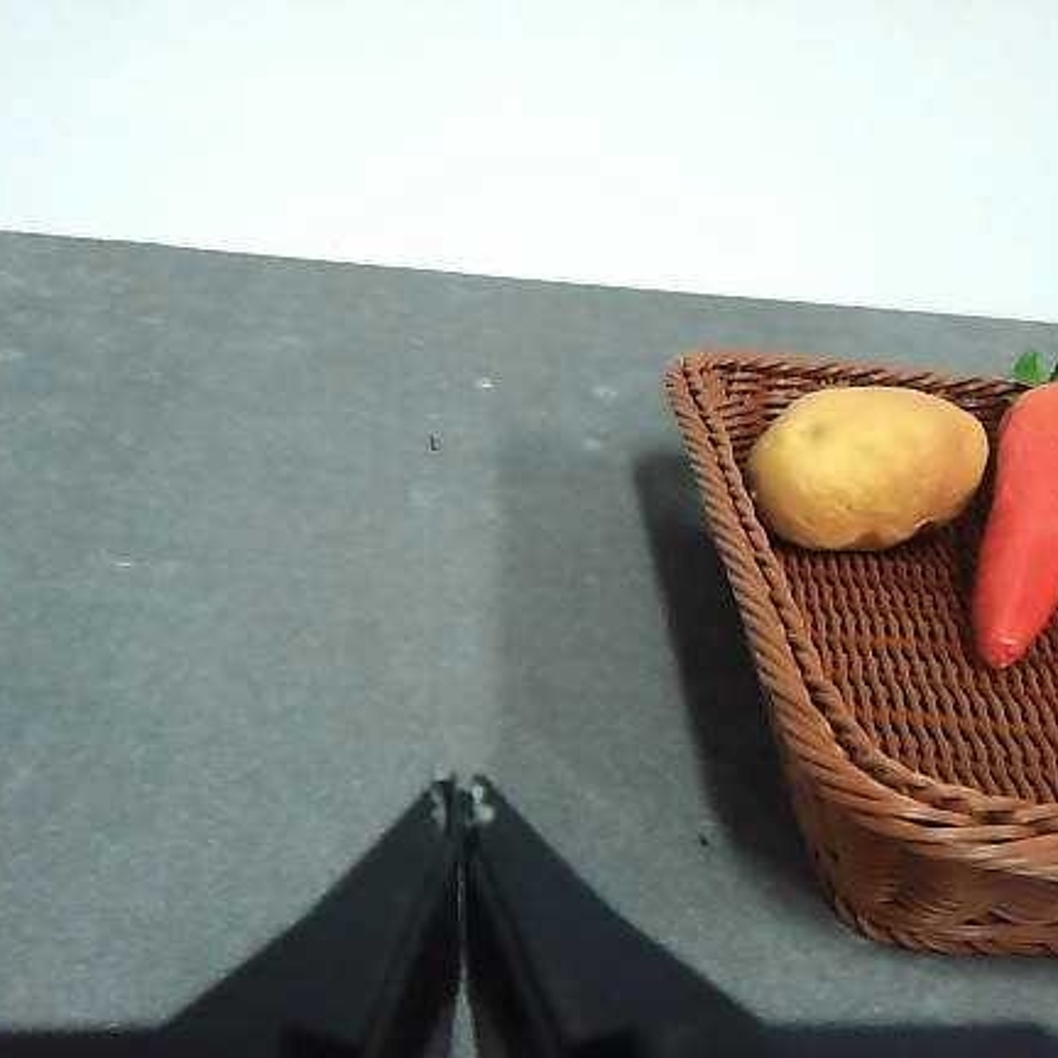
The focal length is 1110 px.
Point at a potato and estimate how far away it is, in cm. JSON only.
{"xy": [860, 466], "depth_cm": 40.4}
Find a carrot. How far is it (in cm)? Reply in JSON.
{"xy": [1056, 429], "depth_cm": 41.5}
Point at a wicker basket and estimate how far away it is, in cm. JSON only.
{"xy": [1027, 809], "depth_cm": 23.3}
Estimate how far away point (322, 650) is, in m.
0.362
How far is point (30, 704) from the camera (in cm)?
32.4
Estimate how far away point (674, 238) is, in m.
0.730
